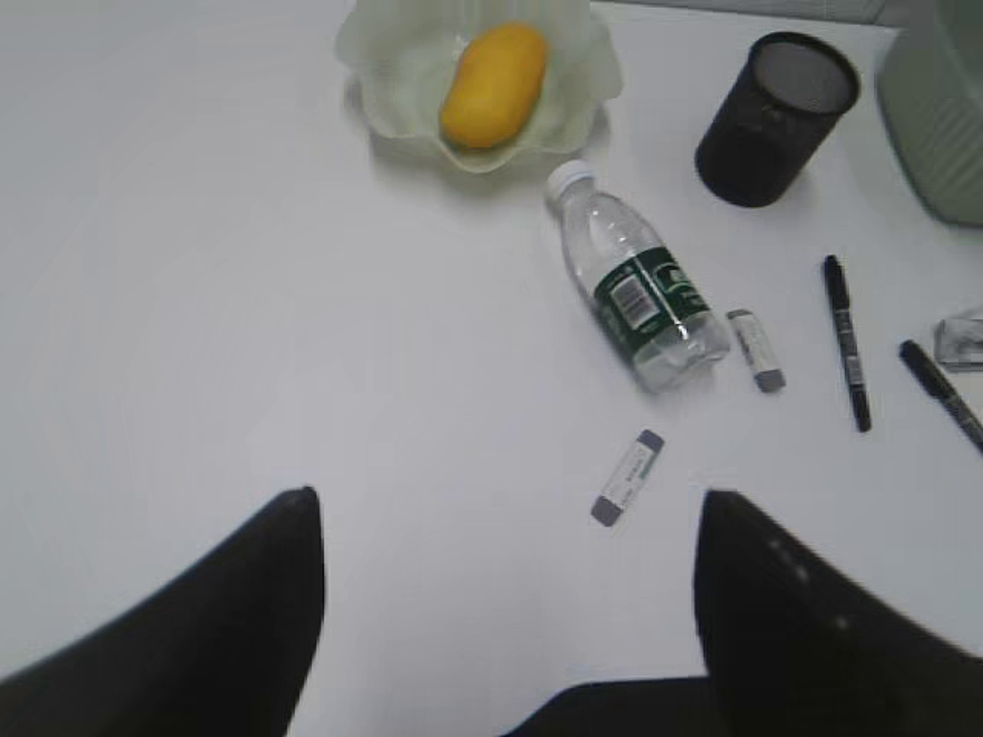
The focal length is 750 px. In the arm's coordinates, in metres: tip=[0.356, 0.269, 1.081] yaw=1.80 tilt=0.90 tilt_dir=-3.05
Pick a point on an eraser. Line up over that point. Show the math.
Eraser: pixel (627, 479)
Spot straight below the gripper: (388, 710)
Gap right in the picture ≈ 0.134 m
Gap up in the picture ≈ 0.128 m
Picture right, in the arm's axes = (cos(yaw), sin(yaw)) = (cos(1.80), sin(1.80)) = (-0.227, 0.974)
Picture up, in the arm's axes = (-sin(yaw), cos(yaw)) = (-0.974, -0.227)
Move = gap right * picture right + gap up * picture up = 0.134 * (-0.227, 0.974) + 0.128 * (-0.974, -0.227) = (-0.155, 0.101) m
Target = tip + move = (0.356, 0.269) + (-0.155, 0.101) = (0.201, 0.370) m
Length of the move = sqrt((-0.155)^2 + 0.101^2) = 0.185 m
Lined up before the move (within 0.02 m)? 0.185 >= 0.02, so no
